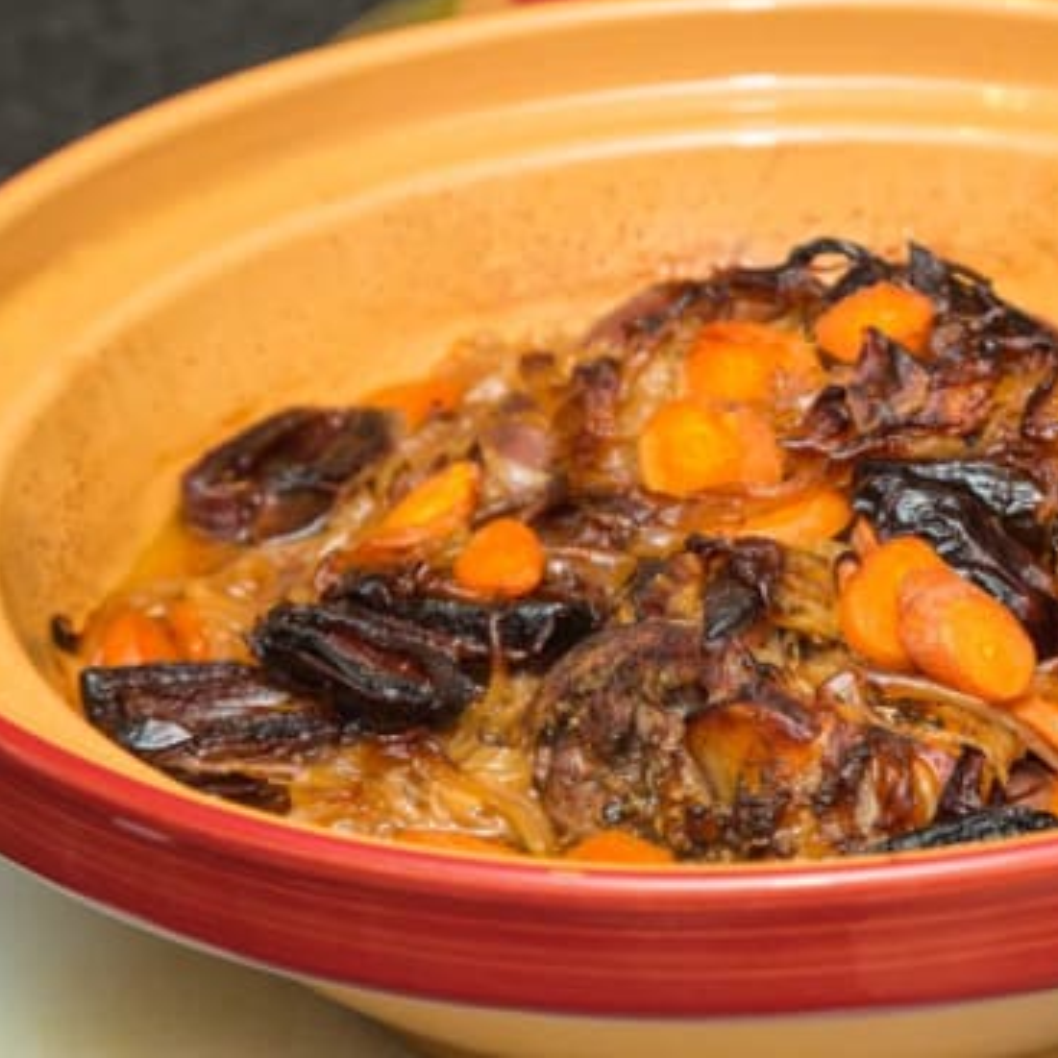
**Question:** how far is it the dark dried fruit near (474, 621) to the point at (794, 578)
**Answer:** roughly 5.1 cm

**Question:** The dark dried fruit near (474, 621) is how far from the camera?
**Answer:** Close to 68.8 cm.

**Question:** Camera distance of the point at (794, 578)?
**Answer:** Looks like 68.8 cm.

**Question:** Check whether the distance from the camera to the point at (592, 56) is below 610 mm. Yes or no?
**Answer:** No.

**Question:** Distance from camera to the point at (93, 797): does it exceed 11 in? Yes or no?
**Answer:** Yes.

